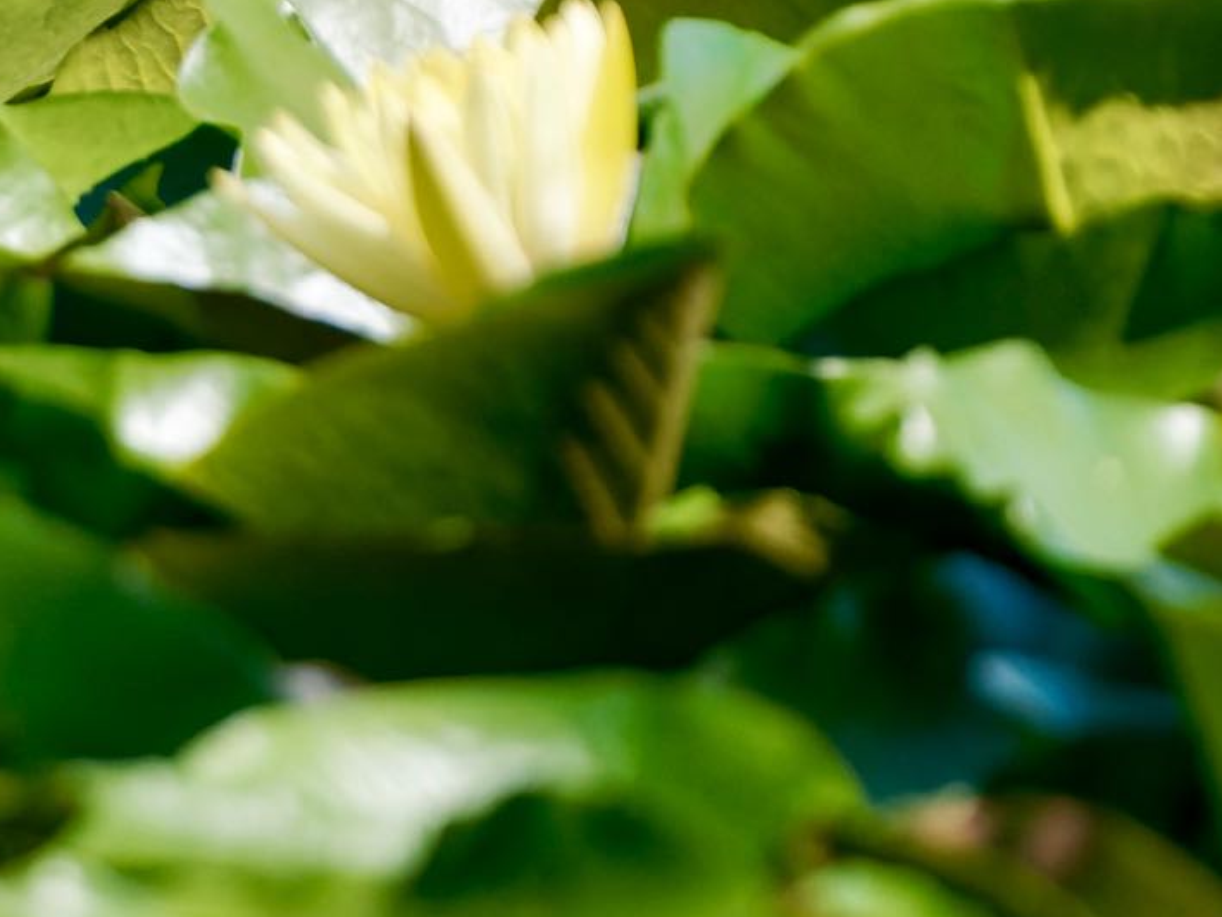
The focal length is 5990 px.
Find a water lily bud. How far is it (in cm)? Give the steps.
Pixel: (462, 166)
Opposite edges: (271, 230), (635, 106)
Size in pixels = √((635 − 271)² + (230 − 106)²) = 385 px
Actual size ≈ 14.4 cm
Depth = focal length × actual size ÷ size in pixels = 5990 × 14.4 ÷ 385 = 224.0 cm
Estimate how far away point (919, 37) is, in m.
2.314
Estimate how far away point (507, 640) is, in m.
2.125
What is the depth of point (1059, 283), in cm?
234.3
